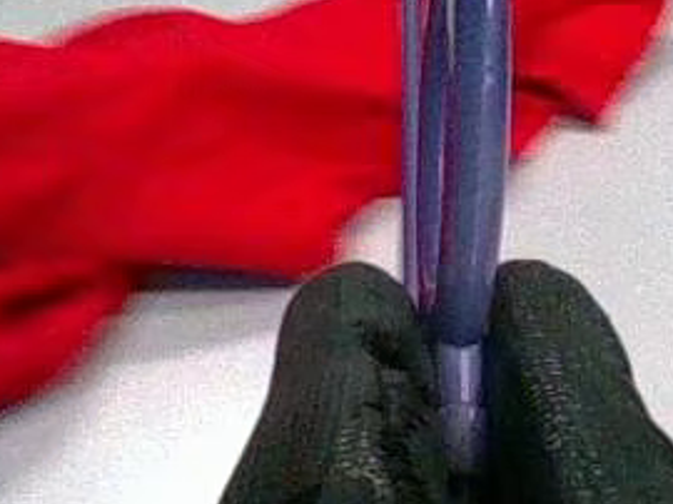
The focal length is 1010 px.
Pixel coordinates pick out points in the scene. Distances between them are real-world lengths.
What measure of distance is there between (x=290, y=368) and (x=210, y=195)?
0.261 m

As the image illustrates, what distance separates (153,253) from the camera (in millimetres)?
321

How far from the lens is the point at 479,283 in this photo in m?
0.085

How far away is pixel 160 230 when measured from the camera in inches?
12.66

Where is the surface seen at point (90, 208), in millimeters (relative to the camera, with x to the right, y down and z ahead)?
(-77, -14, 320)

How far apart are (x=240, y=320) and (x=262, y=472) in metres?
0.262

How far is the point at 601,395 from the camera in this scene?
73 mm

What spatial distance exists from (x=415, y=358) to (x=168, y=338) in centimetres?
25.0

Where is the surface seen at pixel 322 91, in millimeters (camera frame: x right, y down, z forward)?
(-5, -58, 362)

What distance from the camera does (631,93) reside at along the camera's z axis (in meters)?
0.454

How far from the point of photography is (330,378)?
7.3 cm

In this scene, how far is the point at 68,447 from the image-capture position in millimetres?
283

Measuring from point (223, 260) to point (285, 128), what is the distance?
0.060m

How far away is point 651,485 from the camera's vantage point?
0.215 ft

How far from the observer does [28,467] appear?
277 mm

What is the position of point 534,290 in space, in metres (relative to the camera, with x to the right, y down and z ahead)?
(0.017, 0.003, 0.085)

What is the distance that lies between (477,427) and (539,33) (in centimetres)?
40.7
